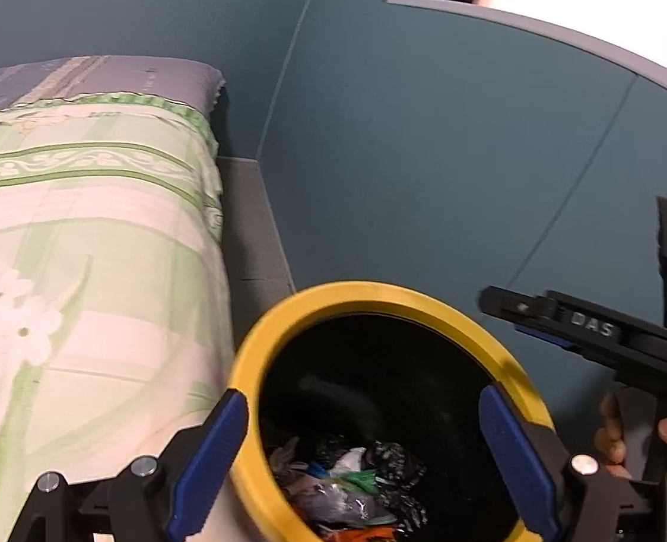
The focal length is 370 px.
Operator: Camera-to-point at [97, 396] range in cm? Just the number.
Robot: 19.3
Operator: The point at [390, 177] further away than the point at [241, 163]? True or false?
Robot: False.
Operator: From the camera's point of view, is the point at [361, 354] more than 53 centimeters away? True or false?
Robot: False.
